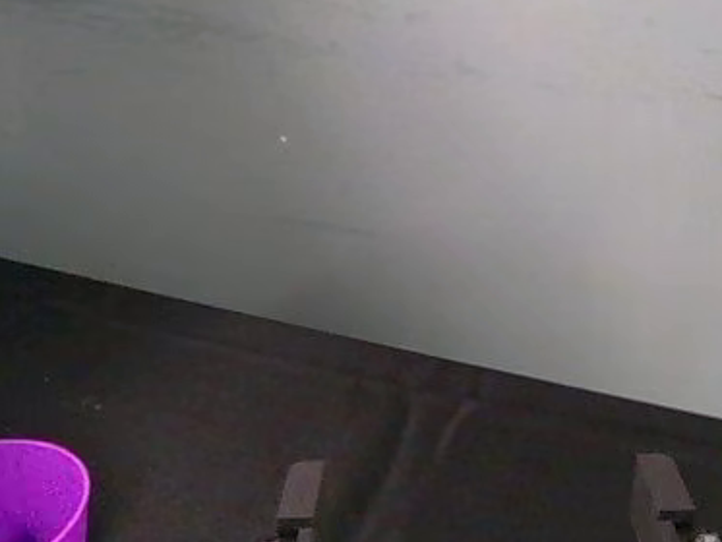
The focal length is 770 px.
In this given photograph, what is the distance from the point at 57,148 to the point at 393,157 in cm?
41.4

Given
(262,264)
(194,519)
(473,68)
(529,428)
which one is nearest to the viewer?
(194,519)

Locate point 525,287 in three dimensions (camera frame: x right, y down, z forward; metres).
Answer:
(0.164, 0.016, 0.751)

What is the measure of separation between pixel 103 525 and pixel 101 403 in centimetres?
9.2

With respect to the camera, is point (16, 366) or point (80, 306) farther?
point (80, 306)

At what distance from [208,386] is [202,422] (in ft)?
0.10

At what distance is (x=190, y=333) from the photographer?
0.49 metres

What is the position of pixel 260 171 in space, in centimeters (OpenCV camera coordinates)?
(-10.5, -10.7, 81.4)

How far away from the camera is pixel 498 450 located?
15.73 inches

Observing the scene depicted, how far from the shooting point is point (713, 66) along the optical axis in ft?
2.01

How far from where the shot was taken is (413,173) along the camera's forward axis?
0.75 meters

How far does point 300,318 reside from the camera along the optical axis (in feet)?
2.83

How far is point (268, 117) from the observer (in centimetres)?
78.8

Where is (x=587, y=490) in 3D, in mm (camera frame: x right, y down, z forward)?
(111, 107, 373)

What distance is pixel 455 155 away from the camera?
728 millimetres

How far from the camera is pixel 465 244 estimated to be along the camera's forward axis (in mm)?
758

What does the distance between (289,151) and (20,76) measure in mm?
343

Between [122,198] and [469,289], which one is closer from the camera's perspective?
[469,289]

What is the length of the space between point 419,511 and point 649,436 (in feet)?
0.47

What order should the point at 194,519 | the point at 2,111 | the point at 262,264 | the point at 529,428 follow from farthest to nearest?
the point at 2,111
the point at 262,264
the point at 529,428
the point at 194,519

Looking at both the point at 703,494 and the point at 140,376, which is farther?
the point at 140,376

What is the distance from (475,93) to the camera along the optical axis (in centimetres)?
69.9

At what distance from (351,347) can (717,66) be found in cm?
39.9
